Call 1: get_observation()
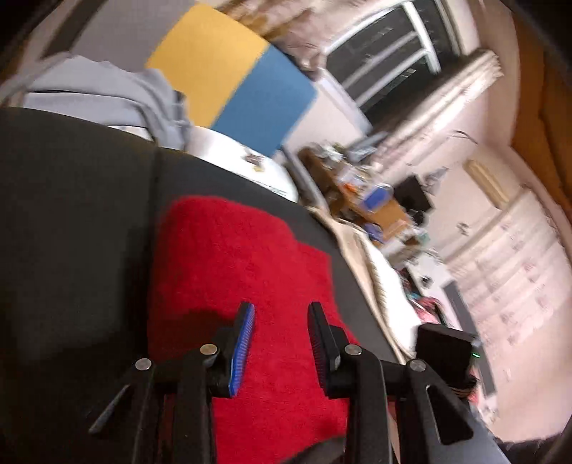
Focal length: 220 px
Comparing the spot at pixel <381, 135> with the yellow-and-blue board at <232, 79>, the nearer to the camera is the yellow-and-blue board at <232, 79>.
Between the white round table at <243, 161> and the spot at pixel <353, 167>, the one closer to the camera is the white round table at <243, 161>.
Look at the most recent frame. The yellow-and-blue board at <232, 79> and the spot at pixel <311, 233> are 0.7 m apart.
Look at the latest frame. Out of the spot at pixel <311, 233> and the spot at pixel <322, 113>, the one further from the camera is the spot at pixel <322, 113>.
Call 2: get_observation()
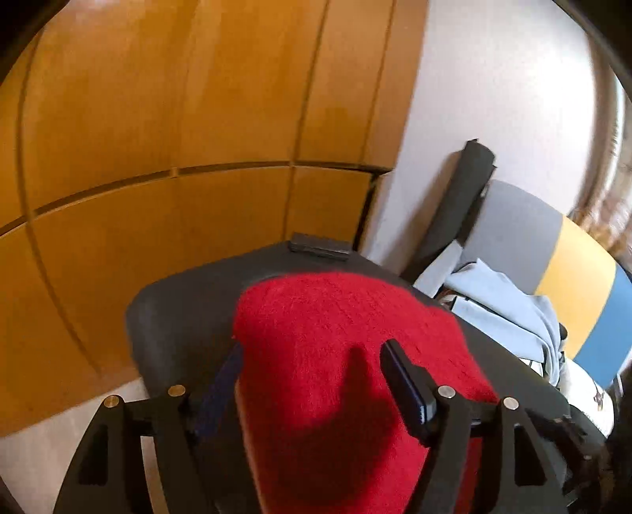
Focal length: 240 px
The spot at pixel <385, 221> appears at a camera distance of 1.3 m.
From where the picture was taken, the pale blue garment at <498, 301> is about 0.6 m away.
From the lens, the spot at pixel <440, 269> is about 0.7 m away.
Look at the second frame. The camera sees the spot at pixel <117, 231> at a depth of 0.4 m.
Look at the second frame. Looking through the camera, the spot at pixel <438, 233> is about 0.9 m away.
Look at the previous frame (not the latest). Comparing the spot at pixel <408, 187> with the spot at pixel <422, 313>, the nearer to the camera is the spot at pixel <422, 313>.
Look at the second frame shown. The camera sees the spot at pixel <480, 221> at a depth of 0.8 m.
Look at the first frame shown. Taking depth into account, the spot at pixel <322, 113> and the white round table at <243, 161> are 0.9 m apart.
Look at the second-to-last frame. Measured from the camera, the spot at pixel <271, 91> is 0.8 m away.
